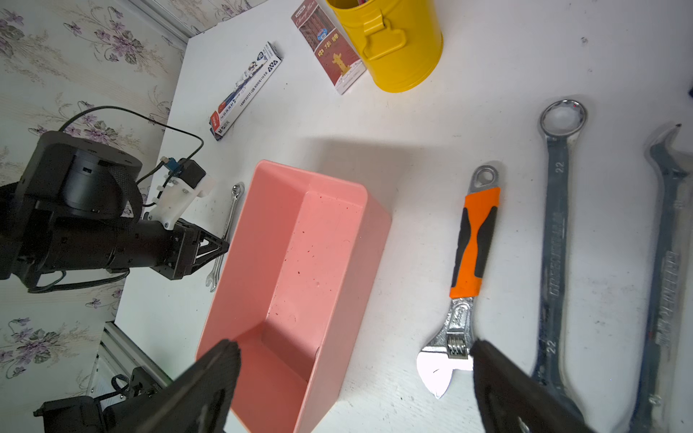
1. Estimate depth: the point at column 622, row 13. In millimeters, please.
Roughly 212mm from the viewpoint.
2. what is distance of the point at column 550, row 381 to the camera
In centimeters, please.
I'd say 18.5cm.
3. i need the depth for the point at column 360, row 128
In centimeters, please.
Maybe 32.0cm.
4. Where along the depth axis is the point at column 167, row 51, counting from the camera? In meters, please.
About 0.655m from the camera.
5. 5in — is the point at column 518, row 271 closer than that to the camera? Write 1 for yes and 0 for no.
0
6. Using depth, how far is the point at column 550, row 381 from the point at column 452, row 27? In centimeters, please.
About 34.0cm apart.
